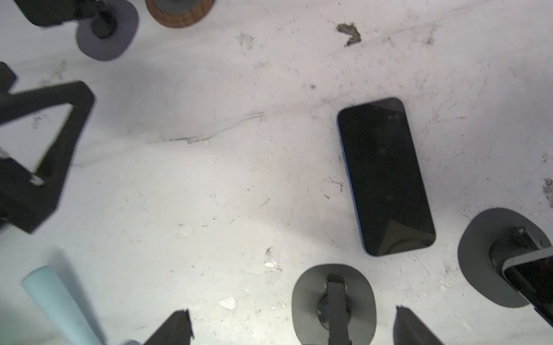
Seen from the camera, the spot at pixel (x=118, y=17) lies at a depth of 35.0 centimetres.
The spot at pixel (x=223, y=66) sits 31.9 centimetres from the camera.
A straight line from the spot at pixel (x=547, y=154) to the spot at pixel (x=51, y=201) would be 41.6 centimetres long.
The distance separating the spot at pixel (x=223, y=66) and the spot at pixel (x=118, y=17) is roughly 15.9 centimetres.
